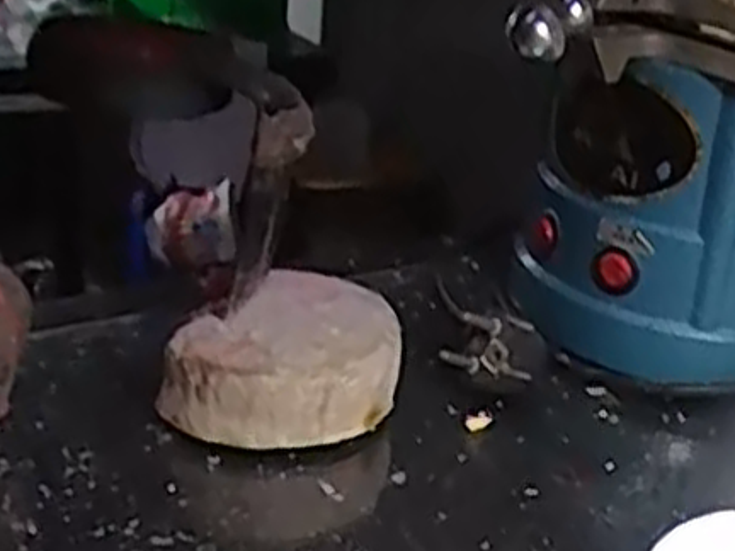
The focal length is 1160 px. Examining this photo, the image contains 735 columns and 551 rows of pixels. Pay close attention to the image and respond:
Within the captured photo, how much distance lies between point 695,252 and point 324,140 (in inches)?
23.60

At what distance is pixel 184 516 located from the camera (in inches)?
16.02

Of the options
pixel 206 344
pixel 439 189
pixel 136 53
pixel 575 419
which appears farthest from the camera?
pixel 439 189

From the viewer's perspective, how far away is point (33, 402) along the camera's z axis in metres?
0.480

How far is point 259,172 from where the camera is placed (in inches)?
17.15

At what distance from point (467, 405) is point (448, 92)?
65.3cm

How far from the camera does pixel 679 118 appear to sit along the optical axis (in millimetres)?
468

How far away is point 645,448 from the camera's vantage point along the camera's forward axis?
1.538ft

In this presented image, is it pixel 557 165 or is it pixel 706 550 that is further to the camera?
pixel 557 165

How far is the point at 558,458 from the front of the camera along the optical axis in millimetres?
459

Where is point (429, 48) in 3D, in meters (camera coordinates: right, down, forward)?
(0.058, -0.210, 1.073)

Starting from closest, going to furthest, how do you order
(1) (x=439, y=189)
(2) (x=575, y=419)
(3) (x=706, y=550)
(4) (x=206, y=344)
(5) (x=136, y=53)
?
(3) (x=706, y=550), (4) (x=206, y=344), (2) (x=575, y=419), (5) (x=136, y=53), (1) (x=439, y=189)

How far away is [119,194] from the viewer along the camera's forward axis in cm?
96.0

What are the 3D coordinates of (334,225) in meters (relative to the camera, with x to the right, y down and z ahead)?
(-0.028, -0.044, 1.019)

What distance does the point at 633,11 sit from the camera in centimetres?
45.8

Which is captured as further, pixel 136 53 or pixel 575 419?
pixel 136 53

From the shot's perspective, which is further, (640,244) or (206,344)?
(640,244)

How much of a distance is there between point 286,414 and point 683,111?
0.201 metres

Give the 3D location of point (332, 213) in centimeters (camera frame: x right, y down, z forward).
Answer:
(-3.0, -5.4, 101.7)

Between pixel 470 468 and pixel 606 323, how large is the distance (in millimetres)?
105

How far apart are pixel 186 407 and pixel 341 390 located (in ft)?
0.195

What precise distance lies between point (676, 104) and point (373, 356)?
0.161 m

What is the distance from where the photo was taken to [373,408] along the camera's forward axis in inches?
17.96
